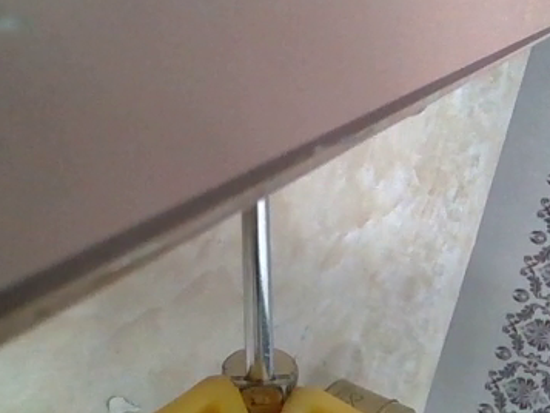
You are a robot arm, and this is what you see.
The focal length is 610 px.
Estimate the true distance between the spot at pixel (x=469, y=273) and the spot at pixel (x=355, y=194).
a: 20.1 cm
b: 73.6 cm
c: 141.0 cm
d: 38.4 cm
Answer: d: 38.4 cm
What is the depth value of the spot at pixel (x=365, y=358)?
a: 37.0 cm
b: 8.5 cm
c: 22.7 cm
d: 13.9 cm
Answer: a: 37.0 cm
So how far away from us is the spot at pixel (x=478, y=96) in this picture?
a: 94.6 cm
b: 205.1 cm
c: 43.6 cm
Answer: c: 43.6 cm
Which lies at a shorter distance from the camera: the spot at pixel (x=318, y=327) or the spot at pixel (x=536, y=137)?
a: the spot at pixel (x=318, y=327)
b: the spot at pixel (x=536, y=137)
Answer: a: the spot at pixel (x=318, y=327)
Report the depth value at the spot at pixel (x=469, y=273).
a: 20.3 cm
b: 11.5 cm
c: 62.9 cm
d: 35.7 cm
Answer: c: 62.9 cm
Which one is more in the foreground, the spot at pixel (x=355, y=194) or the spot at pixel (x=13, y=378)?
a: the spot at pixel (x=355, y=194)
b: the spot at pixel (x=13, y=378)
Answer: b: the spot at pixel (x=13, y=378)
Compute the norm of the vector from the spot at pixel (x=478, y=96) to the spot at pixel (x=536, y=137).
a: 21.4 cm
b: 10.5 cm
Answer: a: 21.4 cm
